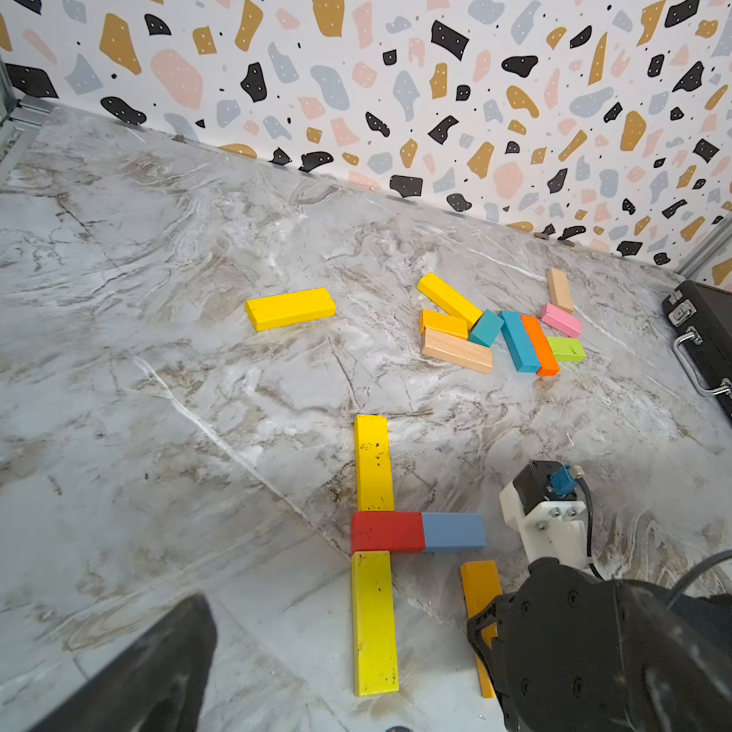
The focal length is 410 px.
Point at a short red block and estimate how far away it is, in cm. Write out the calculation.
Pixel: (380, 529)
Edge pixels: (351, 531), (424, 531)
Size in pixels = 424 − 351 = 73 px
Actual size ≈ 6.2 cm
Distance = focal length × actual size / size in pixels = 410 × 6.2 / 73 = 34.8 cm
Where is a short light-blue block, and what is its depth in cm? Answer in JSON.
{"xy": [452, 532], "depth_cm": 36.1}
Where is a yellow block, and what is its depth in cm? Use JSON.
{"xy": [376, 649], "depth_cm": 29.3}
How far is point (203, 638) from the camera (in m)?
0.090
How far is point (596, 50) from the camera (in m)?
0.580
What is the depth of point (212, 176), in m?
0.527
